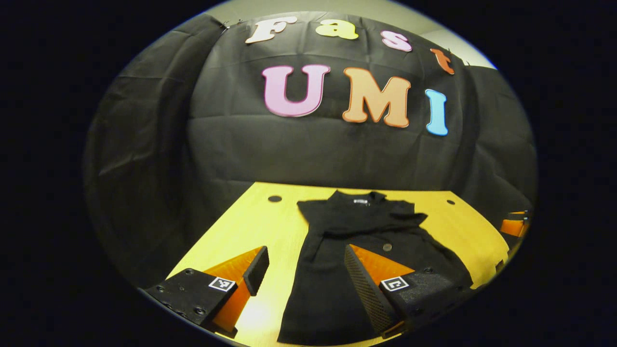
Operator: Next, the distance between the surface at (184, 190) and the surface at (413, 102).
Robot: About 132.6 cm apart.
Operator: Let me know the depth of the surface at (380, 155).
Robot: Close to 68.3 cm.
Operator: How much extra distance from the camera does the surface at (395, 199) have compared with the surface at (226, 248)?
Robot: Estimated 32.5 cm.
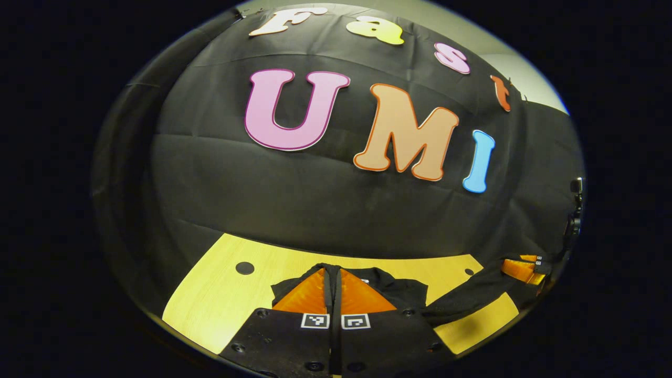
Operator: Next, the distance between the surface at (291, 225) and the surface at (361, 234).
Robot: About 24.8 cm apart.
Operator: Let me know the depth of the surface at (259, 162).
Robot: Close to 45.0 cm.
Operator: How much extra distance from the camera does the surface at (361, 234) have compared with the surface at (316, 101)?
Robot: Estimated 14.7 cm.
